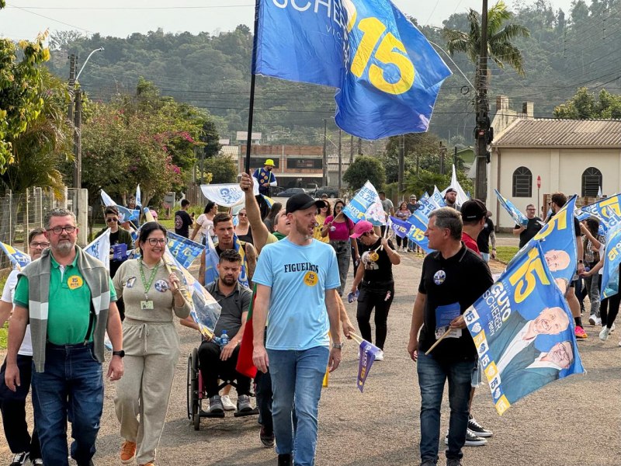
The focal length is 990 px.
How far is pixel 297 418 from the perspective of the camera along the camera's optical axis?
6281 mm

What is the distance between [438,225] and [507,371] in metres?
1.07

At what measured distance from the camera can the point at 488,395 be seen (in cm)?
938

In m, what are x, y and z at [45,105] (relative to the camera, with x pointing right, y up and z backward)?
(-5.87, 2.83, -22.00)

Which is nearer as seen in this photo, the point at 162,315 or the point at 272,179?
the point at 162,315

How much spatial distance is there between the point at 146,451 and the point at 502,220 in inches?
1897

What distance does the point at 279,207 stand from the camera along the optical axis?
12766 mm

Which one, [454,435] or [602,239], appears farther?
[602,239]

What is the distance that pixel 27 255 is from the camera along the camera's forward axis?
8.48 meters

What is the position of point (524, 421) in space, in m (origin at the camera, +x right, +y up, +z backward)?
(1.81, -1.59, -8.39)

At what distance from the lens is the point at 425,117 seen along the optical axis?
8117 millimetres

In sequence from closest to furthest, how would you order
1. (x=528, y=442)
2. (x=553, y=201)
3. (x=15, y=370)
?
(x=15, y=370)
(x=528, y=442)
(x=553, y=201)

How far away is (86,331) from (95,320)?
11 cm

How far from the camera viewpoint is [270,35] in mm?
7465

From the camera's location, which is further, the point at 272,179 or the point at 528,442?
the point at 272,179

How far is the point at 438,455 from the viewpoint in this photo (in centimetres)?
739

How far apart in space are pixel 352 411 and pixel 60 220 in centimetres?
359

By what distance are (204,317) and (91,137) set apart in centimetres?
3342

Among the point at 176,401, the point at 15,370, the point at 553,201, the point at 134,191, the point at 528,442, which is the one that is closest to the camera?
the point at 15,370

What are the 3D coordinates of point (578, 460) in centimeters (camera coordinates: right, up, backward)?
(193, -163, -714)

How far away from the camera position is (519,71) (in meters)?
37.1

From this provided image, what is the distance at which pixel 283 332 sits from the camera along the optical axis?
639 cm

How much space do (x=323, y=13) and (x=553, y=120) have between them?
55.0m
